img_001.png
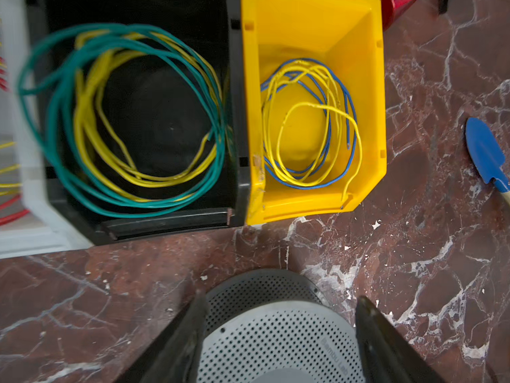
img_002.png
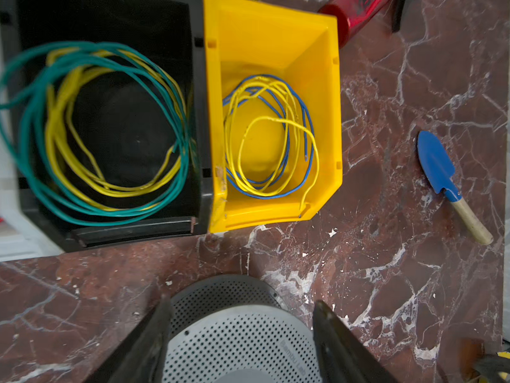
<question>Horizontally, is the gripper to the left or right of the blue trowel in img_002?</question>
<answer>Left</answer>
